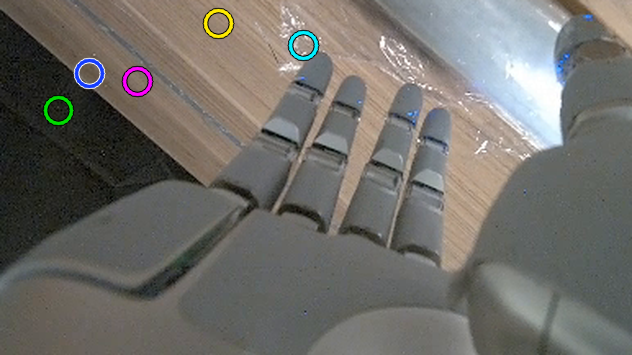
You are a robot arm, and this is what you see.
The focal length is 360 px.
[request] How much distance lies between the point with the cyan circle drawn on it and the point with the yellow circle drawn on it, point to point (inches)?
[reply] roughly 3.8 inches
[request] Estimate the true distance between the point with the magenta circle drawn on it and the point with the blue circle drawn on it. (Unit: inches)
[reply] The distance is about 6.5 inches.
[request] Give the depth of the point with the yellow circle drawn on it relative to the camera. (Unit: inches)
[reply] Maybe 13.1 inches.
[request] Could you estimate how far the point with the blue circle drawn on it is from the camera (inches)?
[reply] I'd estimate 26.3 inches.
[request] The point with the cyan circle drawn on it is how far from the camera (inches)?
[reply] Somewhere near 10.9 inches.
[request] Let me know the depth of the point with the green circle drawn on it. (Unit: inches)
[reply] It's roughly 28.7 inches from the lens.
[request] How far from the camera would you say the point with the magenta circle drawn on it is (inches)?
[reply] About 21.9 inches from the camera.
